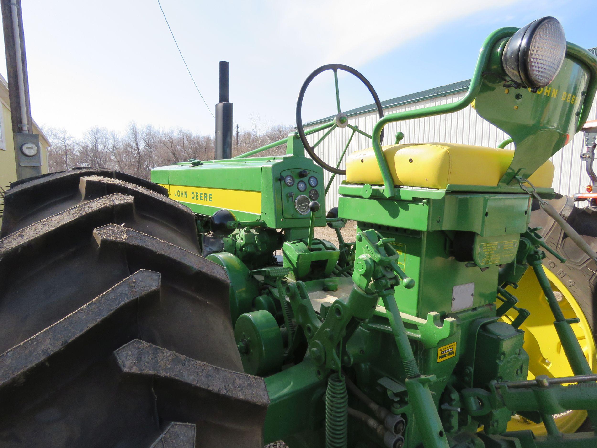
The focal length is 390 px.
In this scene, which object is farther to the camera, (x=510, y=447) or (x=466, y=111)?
(x=466, y=111)

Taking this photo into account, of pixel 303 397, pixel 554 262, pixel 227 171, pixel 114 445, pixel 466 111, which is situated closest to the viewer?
pixel 114 445

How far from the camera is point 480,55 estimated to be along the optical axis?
125 centimetres

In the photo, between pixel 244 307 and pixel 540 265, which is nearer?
pixel 540 265

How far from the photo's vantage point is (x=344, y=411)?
1.54 meters

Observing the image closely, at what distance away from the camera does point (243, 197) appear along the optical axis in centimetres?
297

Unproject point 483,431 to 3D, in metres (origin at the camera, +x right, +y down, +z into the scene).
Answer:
(0.82, 0.92, 1.74)

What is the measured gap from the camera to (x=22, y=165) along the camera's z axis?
1736mm

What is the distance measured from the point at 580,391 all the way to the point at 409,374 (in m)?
0.75

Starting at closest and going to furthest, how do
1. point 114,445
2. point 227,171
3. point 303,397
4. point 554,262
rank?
point 114,445, point 303,397, point 554,262, point 227,171

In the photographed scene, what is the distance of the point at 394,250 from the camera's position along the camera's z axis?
1427 millimetres

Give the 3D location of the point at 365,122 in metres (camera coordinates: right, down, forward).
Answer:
(2.06, -3.14, 12.22)

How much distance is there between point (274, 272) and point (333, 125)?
46.0 inches

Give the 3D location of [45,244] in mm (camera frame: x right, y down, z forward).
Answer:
(-561, 46, 873)

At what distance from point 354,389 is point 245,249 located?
4.59 feet

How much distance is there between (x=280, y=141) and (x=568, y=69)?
198cm

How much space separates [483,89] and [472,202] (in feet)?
1.35

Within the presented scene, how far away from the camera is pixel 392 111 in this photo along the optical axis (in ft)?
34.4

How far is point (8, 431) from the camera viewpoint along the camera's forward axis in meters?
0.65

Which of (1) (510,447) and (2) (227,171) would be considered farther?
(2) (227,171)

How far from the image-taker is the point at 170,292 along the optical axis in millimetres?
901

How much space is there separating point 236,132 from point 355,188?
92.5 ft

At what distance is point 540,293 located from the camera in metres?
2.55
